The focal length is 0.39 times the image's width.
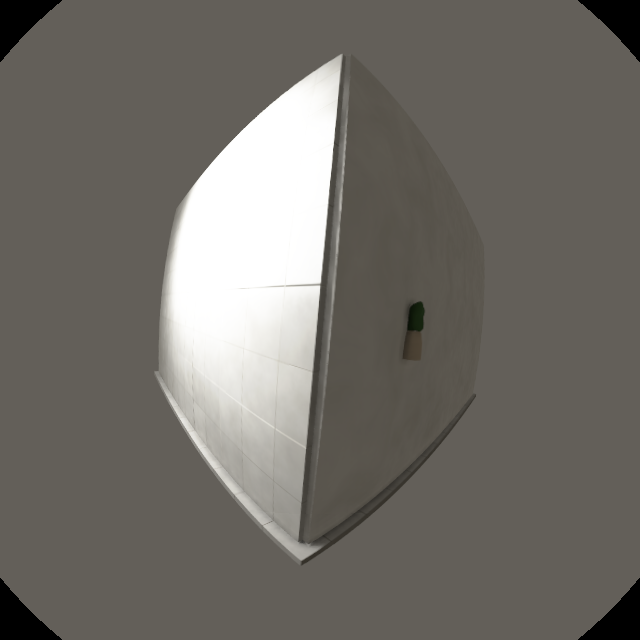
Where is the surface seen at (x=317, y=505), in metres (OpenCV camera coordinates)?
(-0.011, 0.800, 0.860)

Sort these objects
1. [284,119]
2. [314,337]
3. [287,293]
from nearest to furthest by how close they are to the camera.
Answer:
[314,337] < [287,293] < [284,119]

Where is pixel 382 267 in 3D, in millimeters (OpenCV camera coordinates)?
(271, -228, 1035)

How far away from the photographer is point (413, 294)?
4.228 ft

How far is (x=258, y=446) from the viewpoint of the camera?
1076 millimetres

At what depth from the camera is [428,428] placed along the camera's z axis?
1.797 meters

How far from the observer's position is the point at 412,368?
1.362 m

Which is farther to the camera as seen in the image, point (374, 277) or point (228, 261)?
point (228, 261)

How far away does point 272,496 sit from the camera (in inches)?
39.11

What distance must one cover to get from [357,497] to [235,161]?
7.814ft

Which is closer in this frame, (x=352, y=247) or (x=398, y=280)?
(x=352, y=247)

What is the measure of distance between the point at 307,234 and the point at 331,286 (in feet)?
0.764

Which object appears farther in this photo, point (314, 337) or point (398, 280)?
point (398, 280)

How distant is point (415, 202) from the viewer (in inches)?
50.60

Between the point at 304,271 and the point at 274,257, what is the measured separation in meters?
0.223

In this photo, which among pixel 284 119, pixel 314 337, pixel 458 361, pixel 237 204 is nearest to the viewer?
pixel 314 337

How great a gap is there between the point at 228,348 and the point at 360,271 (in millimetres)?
850

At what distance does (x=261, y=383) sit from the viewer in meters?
1.063

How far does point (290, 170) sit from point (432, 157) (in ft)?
4.421

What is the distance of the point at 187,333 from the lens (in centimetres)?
196.5

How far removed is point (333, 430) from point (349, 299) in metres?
0.500

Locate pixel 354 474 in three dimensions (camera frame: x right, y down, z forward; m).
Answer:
(0.168, 0.751, 1.035)

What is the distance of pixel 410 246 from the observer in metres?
1.237
